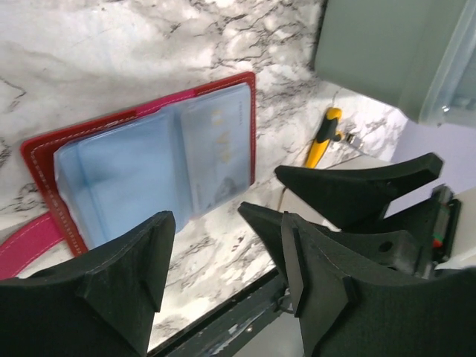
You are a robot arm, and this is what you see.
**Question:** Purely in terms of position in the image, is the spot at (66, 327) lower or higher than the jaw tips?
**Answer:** lower

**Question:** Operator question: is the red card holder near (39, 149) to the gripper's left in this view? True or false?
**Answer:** true

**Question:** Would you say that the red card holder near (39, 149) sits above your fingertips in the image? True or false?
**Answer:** true

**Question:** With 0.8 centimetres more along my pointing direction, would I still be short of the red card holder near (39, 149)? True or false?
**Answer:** true

